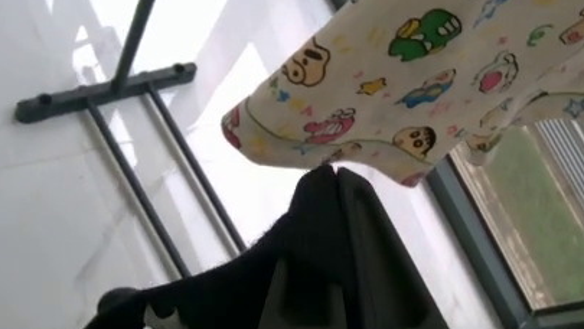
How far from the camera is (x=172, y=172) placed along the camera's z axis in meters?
1.00

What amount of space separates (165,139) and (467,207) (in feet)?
2.84

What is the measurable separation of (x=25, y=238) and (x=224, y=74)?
0.58 meters

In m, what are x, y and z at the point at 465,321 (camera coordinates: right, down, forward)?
(0.471, 0.425, 1.243)

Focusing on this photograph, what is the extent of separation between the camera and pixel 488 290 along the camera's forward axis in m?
1.31

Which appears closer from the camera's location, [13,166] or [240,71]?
[13,166]

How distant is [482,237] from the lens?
1.33 metres

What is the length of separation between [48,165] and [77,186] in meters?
0.07

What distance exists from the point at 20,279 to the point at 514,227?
1.21 meters

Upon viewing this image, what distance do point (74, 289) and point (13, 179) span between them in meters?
0.23

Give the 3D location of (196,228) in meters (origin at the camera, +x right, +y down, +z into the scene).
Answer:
(-0.199, 0.134, 0.971)

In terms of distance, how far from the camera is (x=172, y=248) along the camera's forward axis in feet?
3.00

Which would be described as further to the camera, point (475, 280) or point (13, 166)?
point (475, 280)

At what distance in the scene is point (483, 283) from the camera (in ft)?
4.29

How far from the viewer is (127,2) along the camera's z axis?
3.687 feet

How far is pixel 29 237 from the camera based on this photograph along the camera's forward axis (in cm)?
80.8

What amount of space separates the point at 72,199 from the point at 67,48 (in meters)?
0.34

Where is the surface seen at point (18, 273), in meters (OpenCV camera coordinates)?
(-0.461, 0.183, 0.771)

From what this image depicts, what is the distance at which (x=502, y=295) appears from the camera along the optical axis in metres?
1.29

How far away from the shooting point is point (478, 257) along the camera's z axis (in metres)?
1.31
